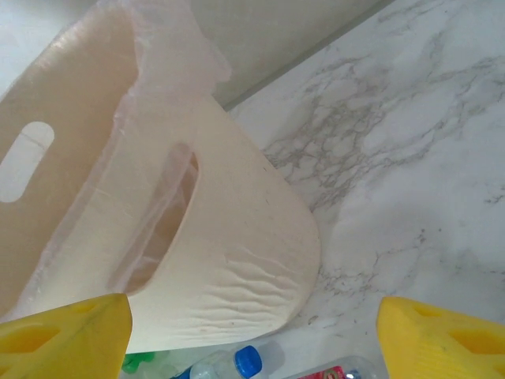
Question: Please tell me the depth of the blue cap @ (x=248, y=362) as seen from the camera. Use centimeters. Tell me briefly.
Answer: The blue cap @ (x=248, y=362) sits 33.9 cm from the camera.

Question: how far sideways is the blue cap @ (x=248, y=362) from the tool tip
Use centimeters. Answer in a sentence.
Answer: The left-right offset of the blue cap @ (x=248, y=362) with respect to the end effector is 0.7 cm to the left.

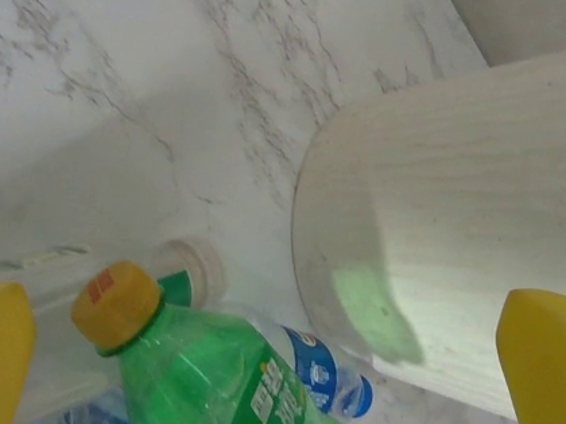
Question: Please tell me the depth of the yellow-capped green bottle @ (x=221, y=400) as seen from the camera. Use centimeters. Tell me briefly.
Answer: The yellow-capped green bottle @ (x=221, y=400) sits 19.0 cm from the camera.

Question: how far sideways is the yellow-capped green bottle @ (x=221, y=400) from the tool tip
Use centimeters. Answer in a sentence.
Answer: The left-right offset of the yellow-capped green bottle @ (x=221, y=400) with respect to the end effector is 1.6 cm to the left.

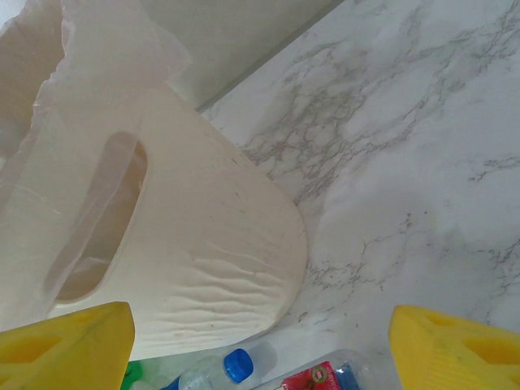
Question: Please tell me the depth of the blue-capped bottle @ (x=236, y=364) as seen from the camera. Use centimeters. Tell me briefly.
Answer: The blue-capped bottle @ (x=236, y=364) sits 33.4 cm from the camera.

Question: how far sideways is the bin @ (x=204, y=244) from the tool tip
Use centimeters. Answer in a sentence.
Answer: The left-right offset of the bin @ (x=204, y=244) with respect to the end effector is 4.0 cm to the left.

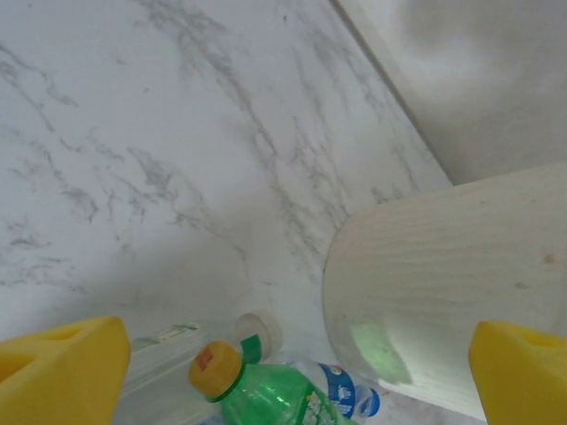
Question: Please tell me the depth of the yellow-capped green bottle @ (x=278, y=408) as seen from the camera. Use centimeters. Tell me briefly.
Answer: The yellow-capped green bottle @ (x=278, y=408) sits 21.8 cm from the camera.

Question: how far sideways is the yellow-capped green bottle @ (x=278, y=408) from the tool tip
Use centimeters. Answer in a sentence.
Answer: The left-right offset of the yellow-capped green bottle @ (x=278, y=408) with respect to the end effector is 1.2 cm to the left.

